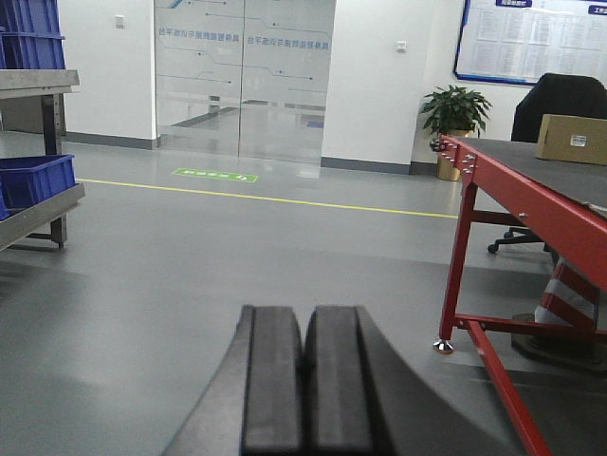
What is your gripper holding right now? Nothing.
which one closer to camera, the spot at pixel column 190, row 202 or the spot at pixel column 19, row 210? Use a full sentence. In the depth comparison of the spot at pixel column 190, row 202 and the spot at pixel column 19, row 210, the closer one is the spot at pixel column 19, row 210.
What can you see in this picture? A workshop-like room with a grey floor, a red-framed table on the right, blue bins on a rack to the left, and glass doors at the back.
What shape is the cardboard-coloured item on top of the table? Rectangular, like a box.
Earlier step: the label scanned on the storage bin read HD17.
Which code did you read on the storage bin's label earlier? HD17
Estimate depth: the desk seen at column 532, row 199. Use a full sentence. In camera coordinates, the desk seen at column 532, row 199 has a depth of 120 cm.
